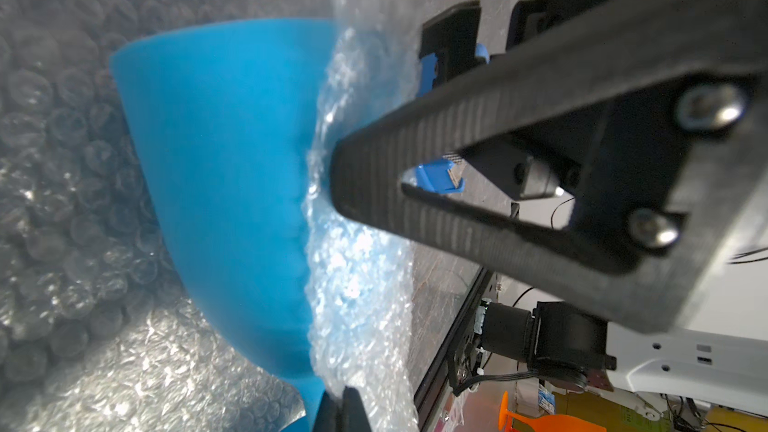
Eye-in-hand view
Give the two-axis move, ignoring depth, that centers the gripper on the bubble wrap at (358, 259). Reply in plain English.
Lining the jaws up with the bubble wrap at (358, 259) requires a translation of 0.2 in to the right and 1.7 in up.
